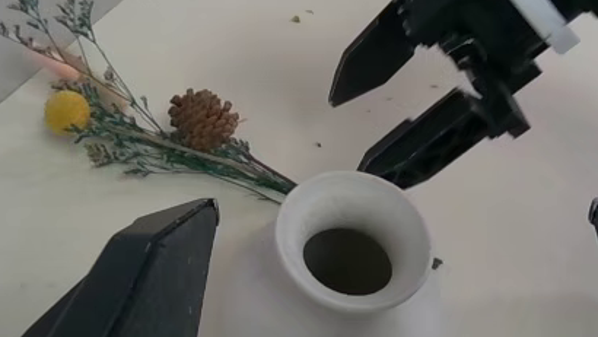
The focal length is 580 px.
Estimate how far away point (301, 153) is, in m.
0.365
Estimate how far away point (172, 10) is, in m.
0.437
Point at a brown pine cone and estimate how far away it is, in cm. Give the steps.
Position in the image: (203, 120)
Edges: (173, 106), (231, 135)
Apparent size = sqrt((231 - 173)**2 + (135 - 106)**2) = 65 px
Physical size ~ 3.8 cm
Distance from the camera = focal length * physical size / apparent size = 580 * 3.8 / 65 = 33.9 cm
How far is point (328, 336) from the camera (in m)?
0.171
